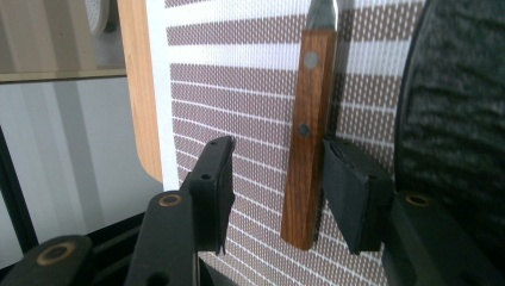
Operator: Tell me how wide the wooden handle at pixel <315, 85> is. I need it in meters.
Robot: 0.01
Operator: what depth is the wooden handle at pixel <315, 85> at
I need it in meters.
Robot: 0.09
